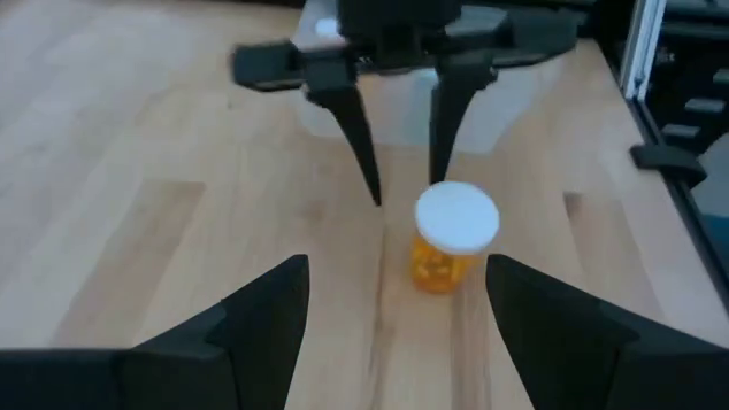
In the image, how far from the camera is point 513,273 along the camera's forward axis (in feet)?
0.30

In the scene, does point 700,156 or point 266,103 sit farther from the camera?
point 700,156

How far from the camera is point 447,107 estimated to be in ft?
0.68

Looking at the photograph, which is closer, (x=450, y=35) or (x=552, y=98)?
(x=450, y=35)

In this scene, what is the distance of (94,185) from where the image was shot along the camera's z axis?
0.933ft

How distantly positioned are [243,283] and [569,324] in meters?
0.21

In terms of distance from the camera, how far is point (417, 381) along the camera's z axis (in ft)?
0.69

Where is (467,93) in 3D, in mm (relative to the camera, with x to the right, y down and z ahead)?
(56, -61, 202)

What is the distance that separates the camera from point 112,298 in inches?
9.12

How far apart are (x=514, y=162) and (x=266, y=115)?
224mm

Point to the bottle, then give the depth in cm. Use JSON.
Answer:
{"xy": [452, 237], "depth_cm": 19.3}

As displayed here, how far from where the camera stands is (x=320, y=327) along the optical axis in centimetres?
22.7

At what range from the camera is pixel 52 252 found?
24.9cm

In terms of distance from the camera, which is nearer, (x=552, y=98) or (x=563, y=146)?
(x=563, y=146)

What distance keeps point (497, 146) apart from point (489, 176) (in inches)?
1.53

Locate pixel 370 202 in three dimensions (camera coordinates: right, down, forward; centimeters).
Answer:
(0.5, -0.2, 28.5)

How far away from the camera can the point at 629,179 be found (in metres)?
0.31

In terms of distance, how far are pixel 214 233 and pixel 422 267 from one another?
0.482ft
